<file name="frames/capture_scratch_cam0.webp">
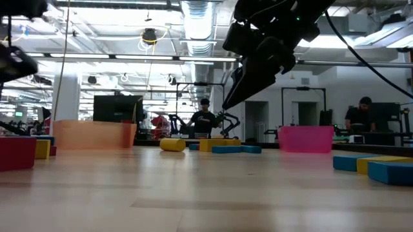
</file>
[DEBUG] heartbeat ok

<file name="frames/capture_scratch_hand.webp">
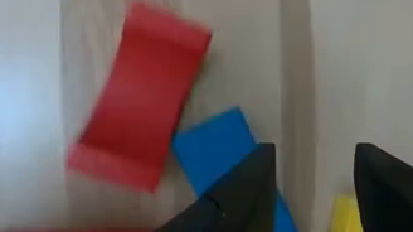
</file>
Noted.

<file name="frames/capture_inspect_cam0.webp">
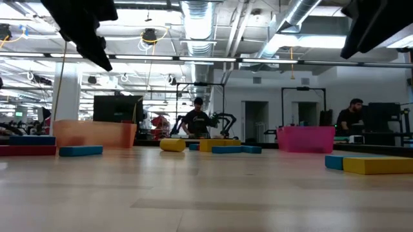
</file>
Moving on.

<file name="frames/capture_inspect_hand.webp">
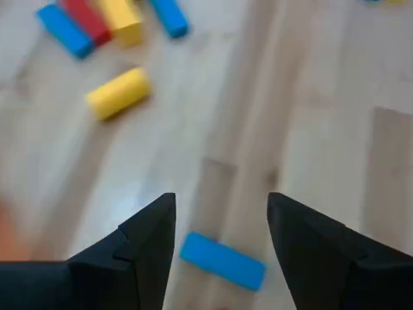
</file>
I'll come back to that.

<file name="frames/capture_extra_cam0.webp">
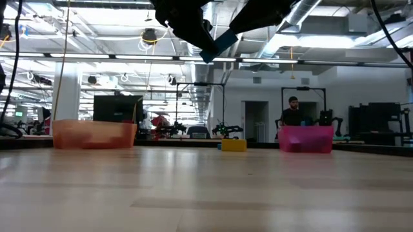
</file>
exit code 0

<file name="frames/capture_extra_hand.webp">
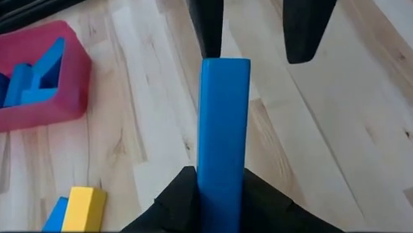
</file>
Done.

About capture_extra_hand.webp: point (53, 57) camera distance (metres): 0.366
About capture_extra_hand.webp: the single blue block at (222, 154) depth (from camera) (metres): 0.087
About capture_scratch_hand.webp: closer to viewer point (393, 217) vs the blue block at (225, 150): point (393, 217)
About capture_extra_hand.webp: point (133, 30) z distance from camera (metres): 0.427
